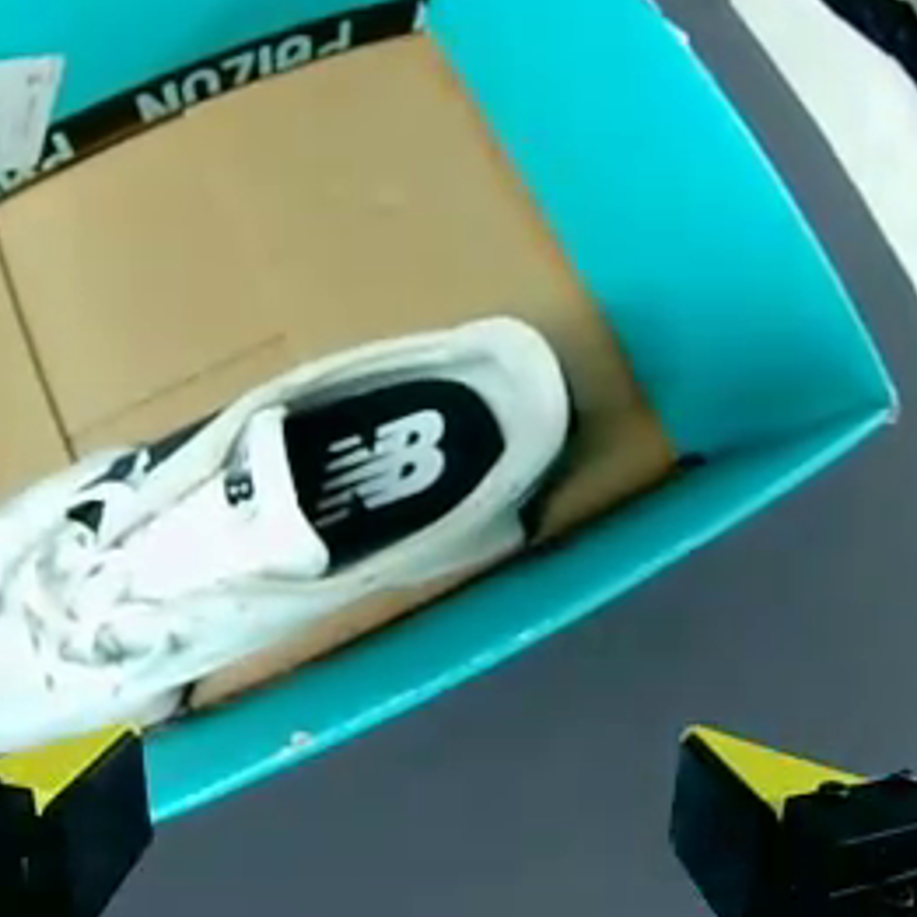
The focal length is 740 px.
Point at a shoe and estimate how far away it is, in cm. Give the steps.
Pixel: (236, 491)
Edge pixels: (190, 430), (270, 643)
Size in pixels = √((270 − 190)² + (643 − 430)²) = 228 px
Physical size ≈ 7.1 cm
Depth = focal length × physical size ÷ size in pixels = 740 × 7.1 ÷ 228 = 23.0 cm
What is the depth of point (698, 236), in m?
0.249
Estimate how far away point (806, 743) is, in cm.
33.9
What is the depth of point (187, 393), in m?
0.323
